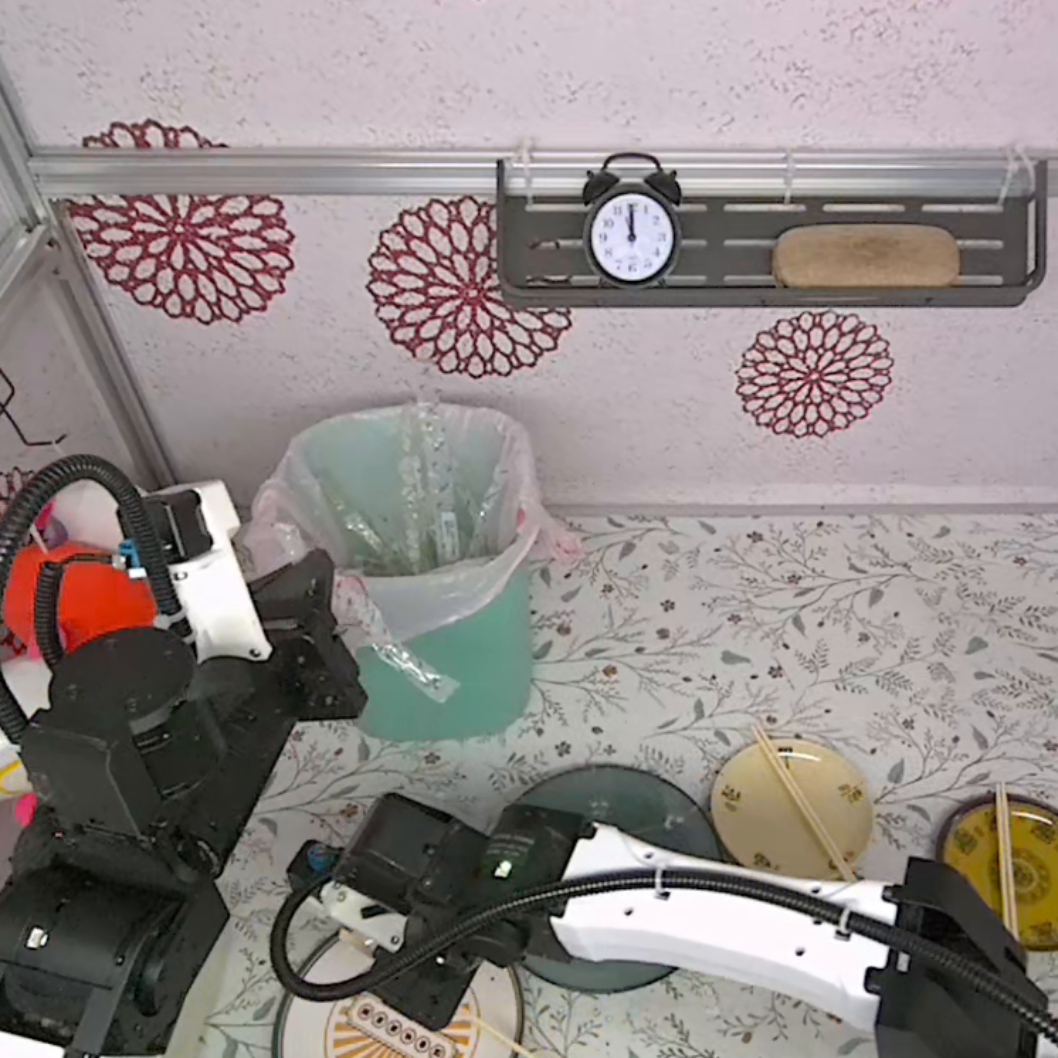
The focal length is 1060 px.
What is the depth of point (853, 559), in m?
1.197
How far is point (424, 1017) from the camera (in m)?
0.707
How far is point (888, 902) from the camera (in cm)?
52.9
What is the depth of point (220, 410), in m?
1.167
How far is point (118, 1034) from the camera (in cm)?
42.4
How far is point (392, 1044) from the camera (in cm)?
85.2
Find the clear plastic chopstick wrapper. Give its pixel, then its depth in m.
(434, 682), 0.667 m
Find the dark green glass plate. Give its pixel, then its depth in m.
(636, 803), 0.987 m
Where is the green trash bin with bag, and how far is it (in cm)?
(431, 528), 93.1 cm
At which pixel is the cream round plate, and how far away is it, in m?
(758, 821), 0.971 m
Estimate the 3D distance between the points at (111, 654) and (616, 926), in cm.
28.3
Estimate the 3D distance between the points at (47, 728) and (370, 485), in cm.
55.9
